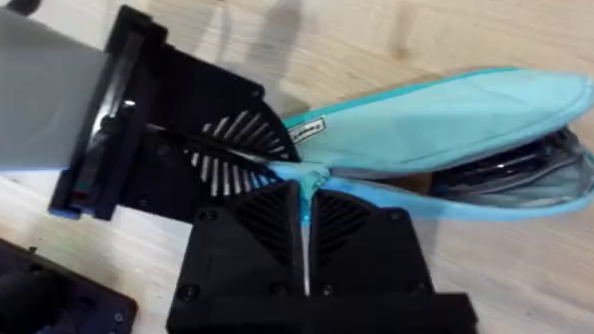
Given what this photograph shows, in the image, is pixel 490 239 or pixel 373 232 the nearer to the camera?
pixel 373 232

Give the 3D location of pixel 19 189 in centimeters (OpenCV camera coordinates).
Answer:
(-27.4, 2.2, 36.5)

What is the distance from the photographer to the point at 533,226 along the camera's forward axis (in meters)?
0.292

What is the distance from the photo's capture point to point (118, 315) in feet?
1.136

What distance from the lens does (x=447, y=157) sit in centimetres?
23.2

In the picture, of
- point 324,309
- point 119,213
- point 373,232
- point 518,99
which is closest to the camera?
point 324,309

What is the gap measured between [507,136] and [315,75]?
155 mm

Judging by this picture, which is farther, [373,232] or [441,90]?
[441,90]

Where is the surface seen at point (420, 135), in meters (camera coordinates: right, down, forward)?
(0.079, -0.020, 0.235)

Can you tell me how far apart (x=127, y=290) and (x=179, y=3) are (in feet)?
0.890

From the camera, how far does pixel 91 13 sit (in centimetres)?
34.2

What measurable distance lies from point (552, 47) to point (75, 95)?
1.060 ft

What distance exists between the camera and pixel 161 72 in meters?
0.174

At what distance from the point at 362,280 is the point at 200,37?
278 millimetres

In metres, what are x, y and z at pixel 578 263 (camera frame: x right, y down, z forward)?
(0.222, 0.076, 0.289)

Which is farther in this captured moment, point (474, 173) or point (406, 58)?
point (406, 58)

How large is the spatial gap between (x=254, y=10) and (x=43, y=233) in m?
0.296

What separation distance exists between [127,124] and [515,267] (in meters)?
0.301

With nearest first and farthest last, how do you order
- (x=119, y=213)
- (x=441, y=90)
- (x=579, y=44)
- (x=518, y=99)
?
(x=518, y=99), (x=441, y=90), (x=579, y=44), (x=119, y=213)

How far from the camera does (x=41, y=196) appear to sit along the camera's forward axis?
36.2cm

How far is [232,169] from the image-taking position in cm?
20.4

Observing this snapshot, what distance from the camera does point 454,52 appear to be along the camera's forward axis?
293mm

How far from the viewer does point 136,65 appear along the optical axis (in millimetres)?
163
